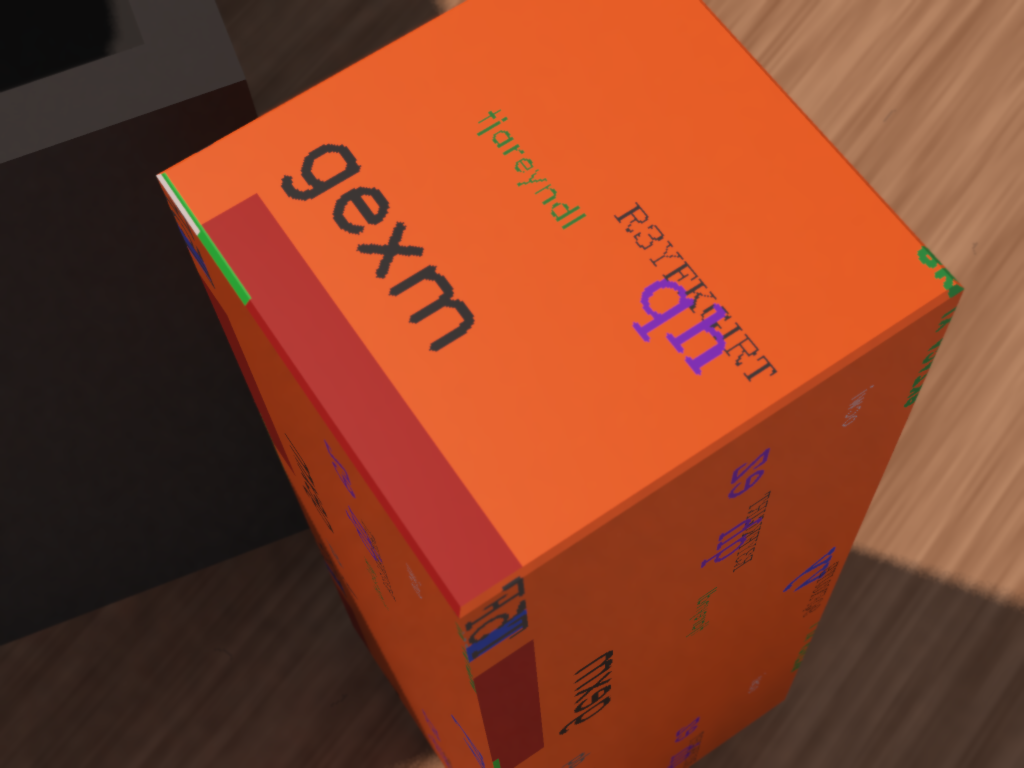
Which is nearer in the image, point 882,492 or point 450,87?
point 450,87

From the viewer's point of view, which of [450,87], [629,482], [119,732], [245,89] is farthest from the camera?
[119,732]

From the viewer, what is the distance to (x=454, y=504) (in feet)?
0.602

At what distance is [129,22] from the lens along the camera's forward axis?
451 millimetres

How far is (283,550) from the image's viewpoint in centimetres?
38.8

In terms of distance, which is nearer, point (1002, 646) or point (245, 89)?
point (245, 89)

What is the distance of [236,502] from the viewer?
362mm

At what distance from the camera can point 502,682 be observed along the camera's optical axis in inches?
8.30

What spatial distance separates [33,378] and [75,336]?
1.3 centimetres

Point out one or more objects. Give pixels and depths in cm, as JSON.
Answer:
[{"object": "box", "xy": [569, 366], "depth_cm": 19.0}]

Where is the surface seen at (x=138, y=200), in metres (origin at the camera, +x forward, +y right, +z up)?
(0.253, -0.057, 0.028)

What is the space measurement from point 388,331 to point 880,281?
5.8cm

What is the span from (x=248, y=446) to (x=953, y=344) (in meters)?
0.175

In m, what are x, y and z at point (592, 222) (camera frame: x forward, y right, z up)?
(0.198, 0.010, 0.019)

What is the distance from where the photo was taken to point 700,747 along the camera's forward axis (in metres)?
0.350

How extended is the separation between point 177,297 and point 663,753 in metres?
0.132

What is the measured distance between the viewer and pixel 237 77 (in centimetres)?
23.8

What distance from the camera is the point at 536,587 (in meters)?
0.187
